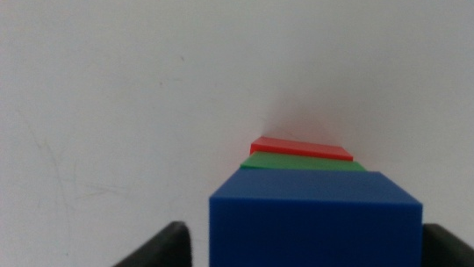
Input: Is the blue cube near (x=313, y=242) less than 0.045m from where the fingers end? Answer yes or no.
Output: Yes
